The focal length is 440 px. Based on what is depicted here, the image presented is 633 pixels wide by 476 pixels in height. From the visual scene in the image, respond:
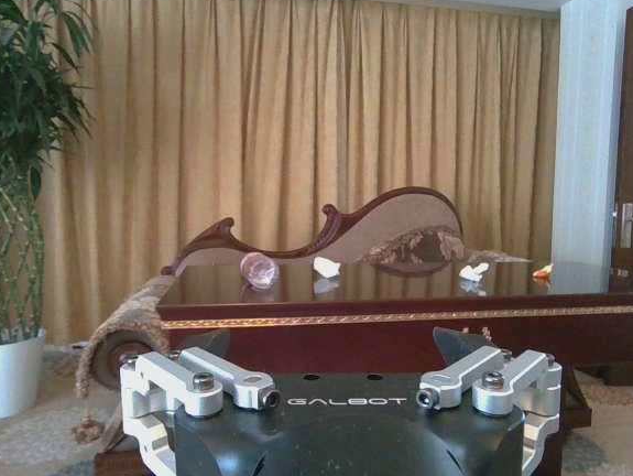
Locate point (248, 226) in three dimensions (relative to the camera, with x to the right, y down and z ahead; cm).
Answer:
(-45.5, -7.9, 290.8)

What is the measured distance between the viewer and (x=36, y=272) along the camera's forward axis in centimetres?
210.2

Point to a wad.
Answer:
[326, 266]

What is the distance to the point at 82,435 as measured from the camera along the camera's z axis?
1.36 meters

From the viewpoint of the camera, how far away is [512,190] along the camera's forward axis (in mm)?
3305

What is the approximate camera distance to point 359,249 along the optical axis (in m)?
2.40

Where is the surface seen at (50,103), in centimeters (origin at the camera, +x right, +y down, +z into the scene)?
(-123.7, -62.7, 198.4)

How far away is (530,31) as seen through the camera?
10.585 feet

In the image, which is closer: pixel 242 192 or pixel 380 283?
pixel 380 283

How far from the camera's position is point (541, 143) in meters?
3.29

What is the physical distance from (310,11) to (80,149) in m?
1.73

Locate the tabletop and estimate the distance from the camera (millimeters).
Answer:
(419,291), 888 millimeters

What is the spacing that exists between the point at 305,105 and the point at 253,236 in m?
0.94

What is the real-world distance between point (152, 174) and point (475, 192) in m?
2.28

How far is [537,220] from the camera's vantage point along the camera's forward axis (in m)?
3.34

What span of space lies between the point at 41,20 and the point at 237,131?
119.1 centimetres

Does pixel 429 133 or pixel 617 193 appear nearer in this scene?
pixel 617 193

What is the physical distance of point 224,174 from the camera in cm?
283.0

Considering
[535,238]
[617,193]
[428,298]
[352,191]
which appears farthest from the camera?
[535,238]

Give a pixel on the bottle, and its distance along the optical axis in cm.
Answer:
[259,268], 87.3 cm
